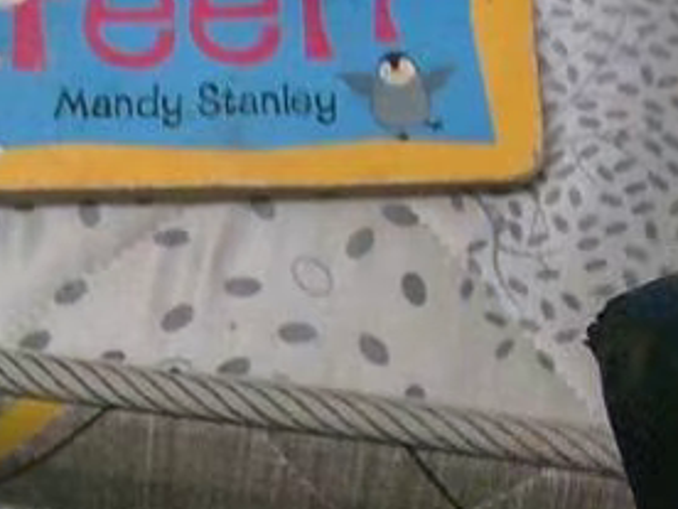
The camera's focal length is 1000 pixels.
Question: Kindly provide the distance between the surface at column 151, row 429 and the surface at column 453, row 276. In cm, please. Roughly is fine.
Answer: ~9 centimeters

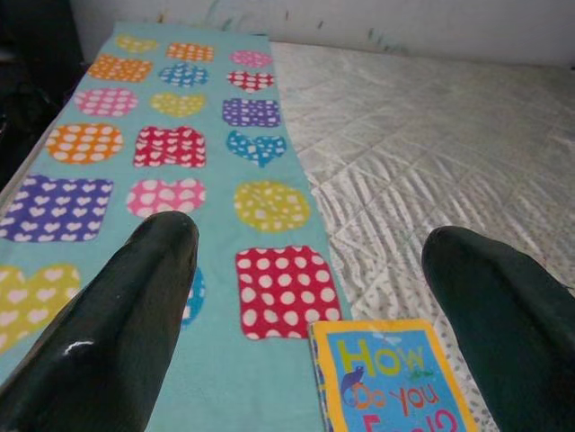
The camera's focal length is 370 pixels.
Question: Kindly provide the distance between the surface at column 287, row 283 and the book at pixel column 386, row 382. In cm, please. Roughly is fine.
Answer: ~18 centimeters

